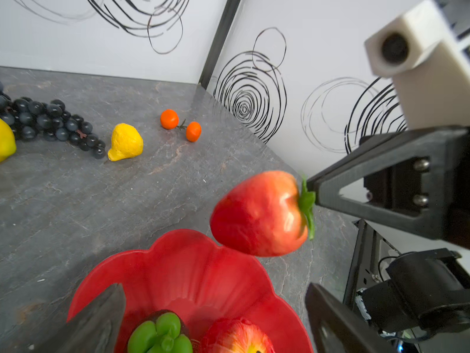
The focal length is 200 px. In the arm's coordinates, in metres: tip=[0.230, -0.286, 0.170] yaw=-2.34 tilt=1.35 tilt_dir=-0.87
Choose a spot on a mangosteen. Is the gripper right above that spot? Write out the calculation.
Mangosteen: at (159, 333)
Where the gripper would land: (165, 342)
Offset right in the image ≈ -0.003 m
Offset up in the image ≈ 0.009 m
Image right, in the arm's axes = (cos(yaw), sin(yaw)) = (cos(-2.34), sin(-2.34)) = (-0.696, -0.718)
Image up, in the arm's axes = (-sin(yaw), cos(yaw)) = (0.718, -0.696)
Move = offset right × image right + offset up × image up = -0.003 × (-0.696, -0.718) + 0.009 × (0.718, -0.696) = (0.009, -0.004) m
New position = tip + move = (0.230, -0.286) + (0.009, -0.004) = (0.239, -0.290) m
Distance to move = √(0.009² + (-0.004)²) = 0.010 m
Lined up (within 0.02 m)? 0.010 < 0.02, so yes
